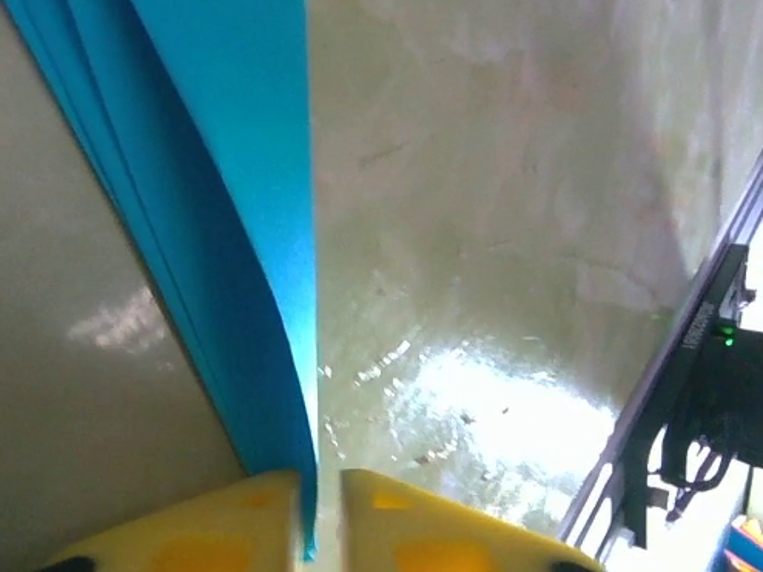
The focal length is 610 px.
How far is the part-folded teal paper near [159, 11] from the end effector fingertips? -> 6.8 cm from the fingertips.
